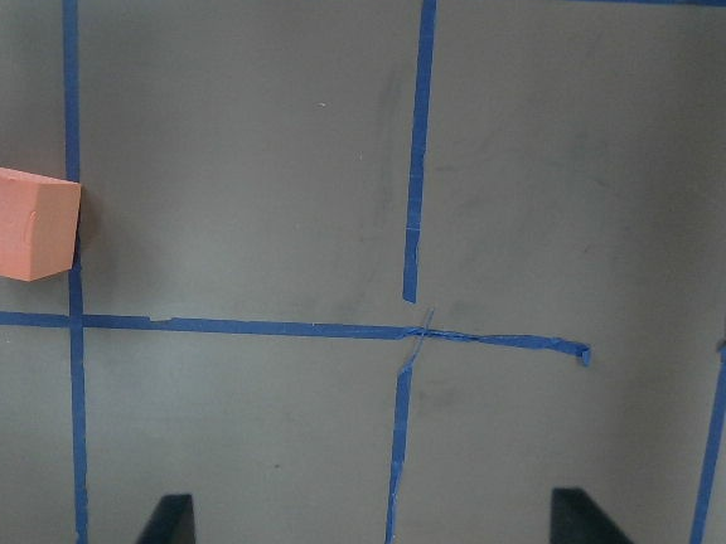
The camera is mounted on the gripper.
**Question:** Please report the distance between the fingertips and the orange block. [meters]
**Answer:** ~0.313 metres

